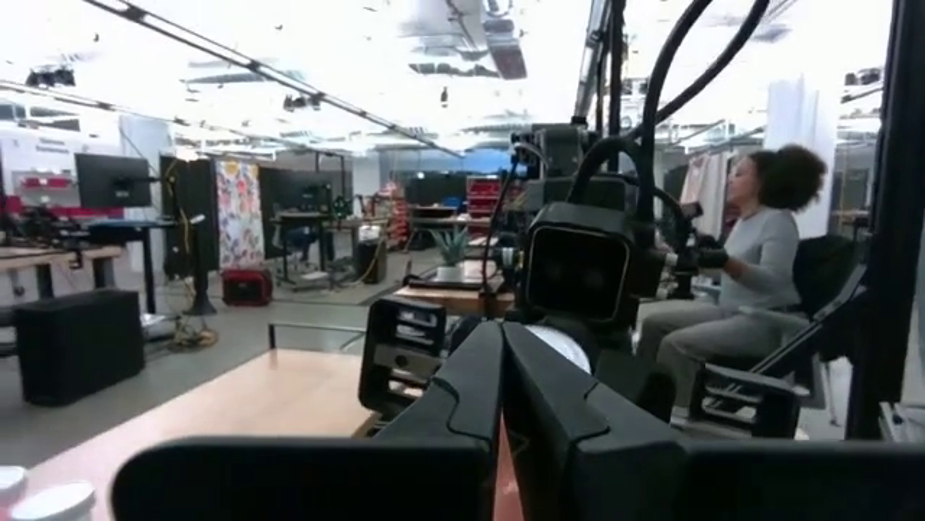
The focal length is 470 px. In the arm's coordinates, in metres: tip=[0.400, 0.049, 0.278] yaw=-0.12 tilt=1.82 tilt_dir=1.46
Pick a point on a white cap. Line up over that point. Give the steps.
White cap: pixel (72, 498)
Where the gripper would land: below the picture
Offset right in the picture ≈ -0.182 m
Offset up in the picture ≈ 0.082 m
Picture right, in the arm's axes = (cos(yaw), sin(yaw)) = (cos(-0.12), sin(-0.12)) = (0.993, -0.120)
Picture up, in the arm's axes = (-sin(yaw), cos(yaw)) = (0.120, 0.993)
Move = offset right · picture right + offset up · picture up = -0.182 · (0.993, -0.120) + 0.082 · (0.120, 0.993) = (-0.171, 0.103) m
New position = tip + move = (0.400, 0.049) + (-0.171, 0.103) = (0.229, 0.152) m
Length of the move = √((-0.171)² + 0.103²) = 0.200 m
Lined up before the move (within 0.02 m)? 0.200 ≥ 0.02, so no
